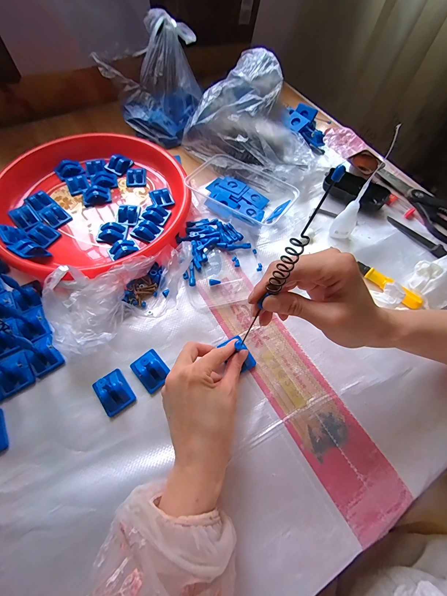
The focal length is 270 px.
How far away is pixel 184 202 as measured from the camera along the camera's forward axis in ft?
1.39

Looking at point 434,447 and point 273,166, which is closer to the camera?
point 434,447

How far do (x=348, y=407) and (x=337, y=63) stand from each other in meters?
1.07

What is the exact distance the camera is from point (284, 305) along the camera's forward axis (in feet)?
0.74

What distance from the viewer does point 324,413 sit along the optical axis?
31.1 centimetres

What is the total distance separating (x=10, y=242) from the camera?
378 millimetres

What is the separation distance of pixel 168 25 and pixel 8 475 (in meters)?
0.66

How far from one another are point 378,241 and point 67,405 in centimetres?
49.4

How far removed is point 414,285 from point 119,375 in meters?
0.42

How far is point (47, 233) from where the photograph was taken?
0.41 meters

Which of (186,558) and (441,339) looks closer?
(186,558)

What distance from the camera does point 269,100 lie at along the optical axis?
0.42 meters

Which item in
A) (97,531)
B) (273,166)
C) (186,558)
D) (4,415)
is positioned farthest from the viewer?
(273,166)

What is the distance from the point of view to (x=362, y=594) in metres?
0.29

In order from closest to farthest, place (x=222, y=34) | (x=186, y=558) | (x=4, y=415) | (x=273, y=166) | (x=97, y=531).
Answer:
(x=186, y=558), (x=97, y=531), (x=4, y=415), (x=273, y=166), (x=222, y=34)

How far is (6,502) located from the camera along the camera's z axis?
259 mm

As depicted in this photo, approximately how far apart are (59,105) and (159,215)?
1.301ft

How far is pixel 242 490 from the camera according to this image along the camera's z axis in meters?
0.27

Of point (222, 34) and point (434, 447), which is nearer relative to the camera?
point (434, 447)

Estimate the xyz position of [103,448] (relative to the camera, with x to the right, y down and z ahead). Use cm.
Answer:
(-12.8, 16.0, 28.7)

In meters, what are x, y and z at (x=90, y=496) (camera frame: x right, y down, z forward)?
(-0.130, 0.194, 0.263)

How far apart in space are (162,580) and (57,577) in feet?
0.41

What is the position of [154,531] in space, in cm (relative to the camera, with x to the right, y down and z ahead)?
(-5.0, 17.0, 19.6)
